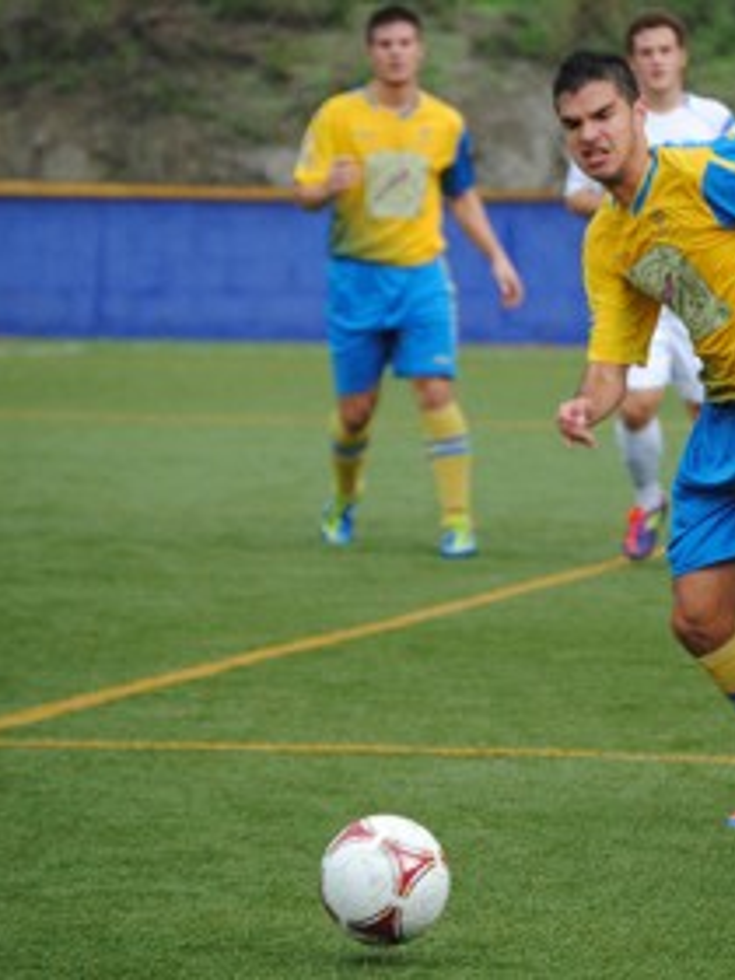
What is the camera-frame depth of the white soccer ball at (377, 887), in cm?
1132.8
